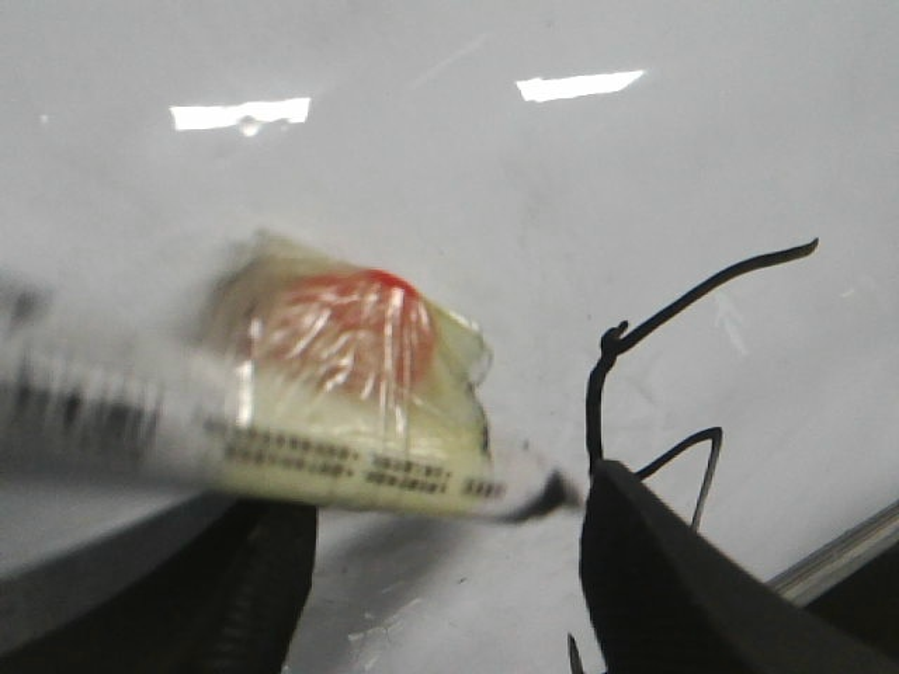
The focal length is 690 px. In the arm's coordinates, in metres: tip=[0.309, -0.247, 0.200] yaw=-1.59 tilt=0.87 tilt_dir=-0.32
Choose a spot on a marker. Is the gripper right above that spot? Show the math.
Marker: pixel (353, 437)
Spot straight below the gripper: (448, 506)
Offset right in the image ≈ -0.022 m
Offset up in the image ≈ 0.004 m
Image right, in the arm's axes = (cos(yaw), sin(yaw)) = (cos(-1.59), sin(-1.59)) = (-0.019, -1.000)
Image up, in the arm's axes = (-sin(yaw), cos(yaw)) = (1.000, -0.019)
Move = offset right × image right + offset up × image up = -0.022 × (-0.019, -1.000) + 0.004 × (1.000, -0.019) = (0.004, 0.022) m
Goal = tip + move = (0.309, -0.247) + (0.004, 0.022) = (0.313, -0.225) m
Distance to move = √(0.004² + 0.022²) = 0.022 m
Lined up (within 0.02 m)? 0.022 ≥ 0.02, so no
